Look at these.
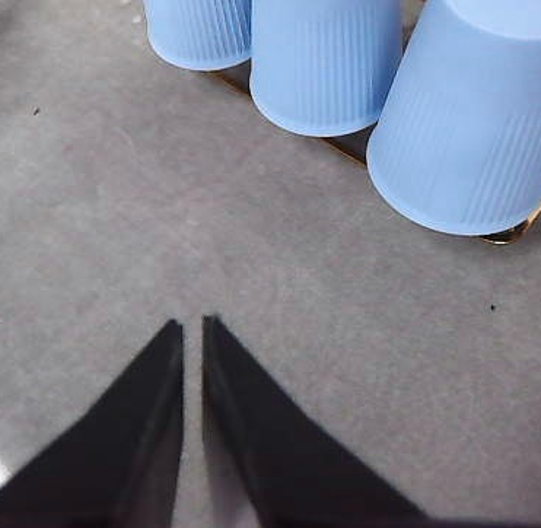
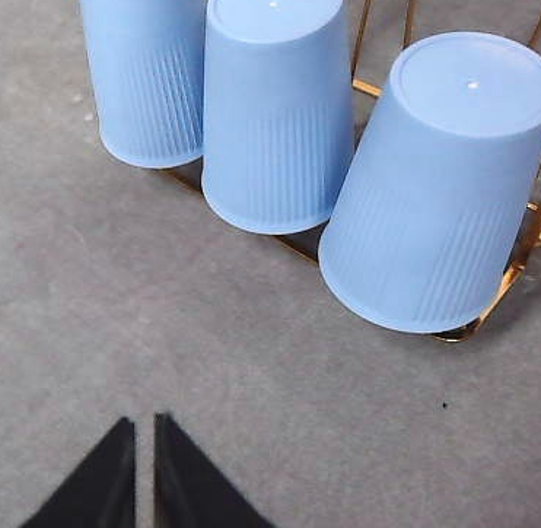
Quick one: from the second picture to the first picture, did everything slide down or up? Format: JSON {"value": "up"}
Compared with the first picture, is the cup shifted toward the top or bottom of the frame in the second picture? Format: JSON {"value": "bottom"}
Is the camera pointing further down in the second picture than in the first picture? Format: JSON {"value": "no"}
